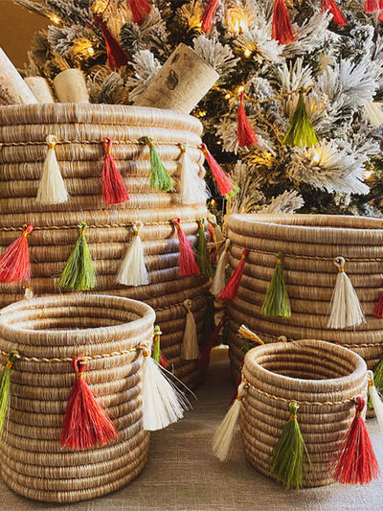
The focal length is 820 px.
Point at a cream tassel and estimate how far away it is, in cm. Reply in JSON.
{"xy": [159, 396], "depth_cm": 80.1}
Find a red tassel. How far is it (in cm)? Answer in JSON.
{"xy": [84, 416], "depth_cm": 74.5}
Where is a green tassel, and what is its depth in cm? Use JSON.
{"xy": [289, 453], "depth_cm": 78.1}
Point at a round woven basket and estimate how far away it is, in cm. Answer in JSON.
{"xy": [298, 386], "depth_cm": 78.5}
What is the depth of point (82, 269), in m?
0.875
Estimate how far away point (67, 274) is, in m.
0.875
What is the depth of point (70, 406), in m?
0.747
